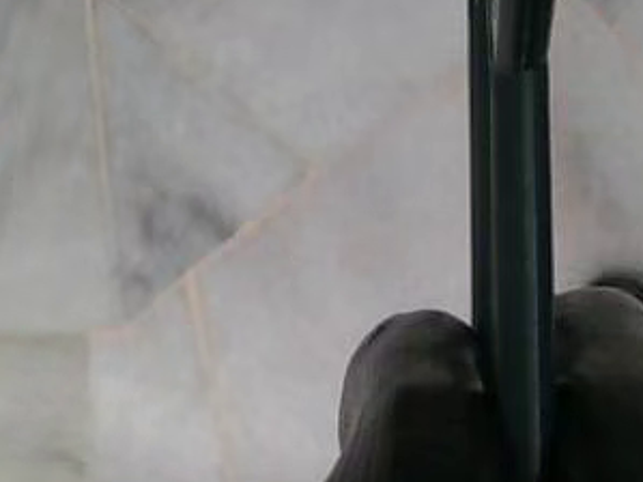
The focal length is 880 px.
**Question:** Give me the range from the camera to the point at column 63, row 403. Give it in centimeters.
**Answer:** 72.0cm

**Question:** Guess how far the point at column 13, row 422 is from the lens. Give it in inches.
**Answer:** 28.8in

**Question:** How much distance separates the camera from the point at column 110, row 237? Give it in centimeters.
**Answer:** 70.5cm

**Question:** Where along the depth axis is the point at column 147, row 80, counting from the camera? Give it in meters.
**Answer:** 0.693m

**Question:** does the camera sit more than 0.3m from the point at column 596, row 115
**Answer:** yes

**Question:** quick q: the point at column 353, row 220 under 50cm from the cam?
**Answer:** no

